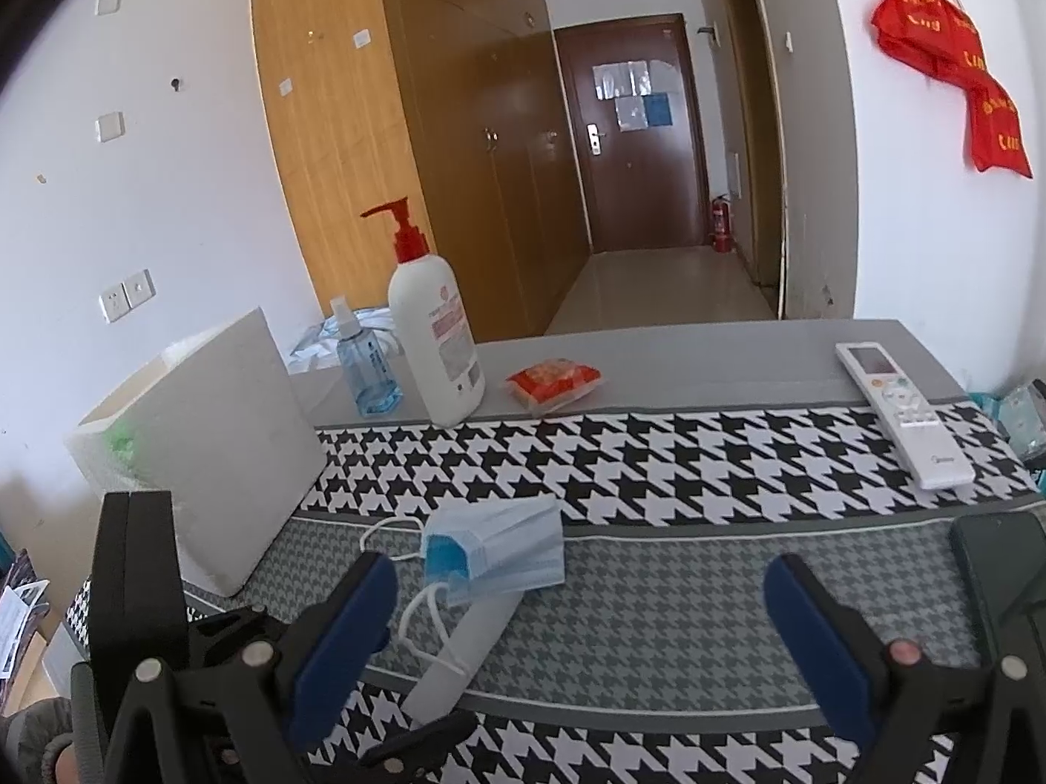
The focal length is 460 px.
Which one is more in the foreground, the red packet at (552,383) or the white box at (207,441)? The white box is nearer the lens.
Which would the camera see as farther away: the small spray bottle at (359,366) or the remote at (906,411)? Looks like the small spray bottle.
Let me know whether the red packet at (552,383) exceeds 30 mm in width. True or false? true
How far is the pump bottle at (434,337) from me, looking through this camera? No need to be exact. Close to 349 mm.
